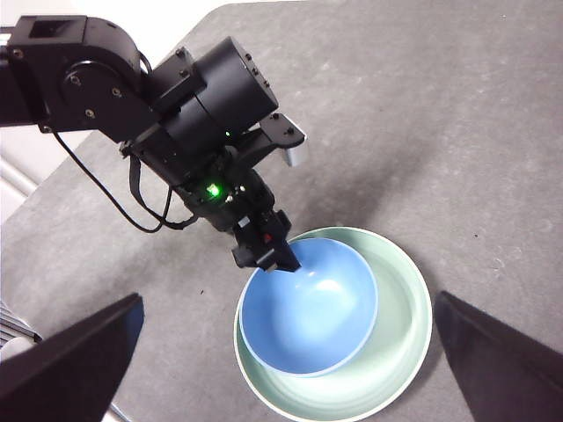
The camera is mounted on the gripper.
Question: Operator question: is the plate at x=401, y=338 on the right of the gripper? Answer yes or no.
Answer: yes

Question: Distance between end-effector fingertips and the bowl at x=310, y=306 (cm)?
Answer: 29.9

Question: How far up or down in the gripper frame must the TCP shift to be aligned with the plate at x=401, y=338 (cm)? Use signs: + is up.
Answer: -17.7

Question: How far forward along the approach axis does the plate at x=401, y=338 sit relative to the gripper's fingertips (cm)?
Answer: 20.3

